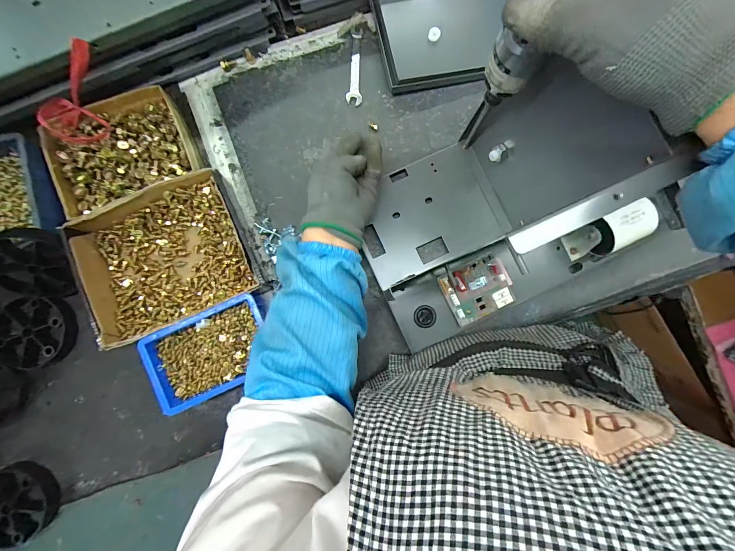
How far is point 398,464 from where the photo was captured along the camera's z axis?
0.505 ft

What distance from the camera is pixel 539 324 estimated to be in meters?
0.451

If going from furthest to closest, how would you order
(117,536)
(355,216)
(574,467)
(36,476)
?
(117,536), (36,476), (355,216), (574,467)

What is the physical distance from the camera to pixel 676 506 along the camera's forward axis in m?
0.134

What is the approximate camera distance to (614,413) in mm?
201

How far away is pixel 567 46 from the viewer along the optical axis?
18.0 cm

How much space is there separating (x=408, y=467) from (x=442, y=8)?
0.567m

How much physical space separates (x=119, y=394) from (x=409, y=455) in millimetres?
439

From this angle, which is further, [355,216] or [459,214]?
[459,214]

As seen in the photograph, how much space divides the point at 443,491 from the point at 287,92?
0.518 meters

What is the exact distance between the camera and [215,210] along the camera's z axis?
0.434 metres

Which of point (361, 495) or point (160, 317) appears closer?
point (361, 495)

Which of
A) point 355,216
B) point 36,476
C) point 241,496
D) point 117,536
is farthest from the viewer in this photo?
point 117,536

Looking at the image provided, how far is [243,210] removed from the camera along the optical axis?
0.456 m

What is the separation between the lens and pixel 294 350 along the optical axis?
308mm

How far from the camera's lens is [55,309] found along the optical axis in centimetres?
40.8

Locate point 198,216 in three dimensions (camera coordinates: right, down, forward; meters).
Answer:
(-0.227, -0.080, 0.438)

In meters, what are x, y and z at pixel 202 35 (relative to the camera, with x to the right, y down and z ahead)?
(-0.223, -0.325, 0.437)

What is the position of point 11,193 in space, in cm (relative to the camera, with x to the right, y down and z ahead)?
(-47.4, -11.0, 43.5)

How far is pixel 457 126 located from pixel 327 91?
0.199 metres

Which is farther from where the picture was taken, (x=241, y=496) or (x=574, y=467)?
(x=241, y=496)

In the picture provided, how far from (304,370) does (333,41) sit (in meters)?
0.480

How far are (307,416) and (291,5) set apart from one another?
0.532m
